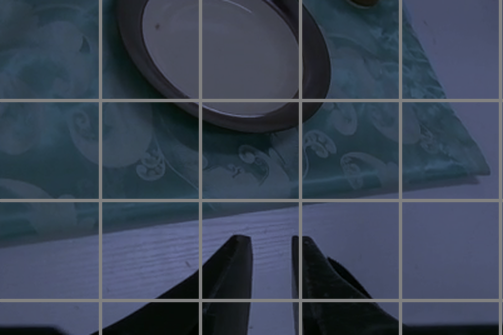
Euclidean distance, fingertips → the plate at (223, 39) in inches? 15.7 in
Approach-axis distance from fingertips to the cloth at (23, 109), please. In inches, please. 8.4 in
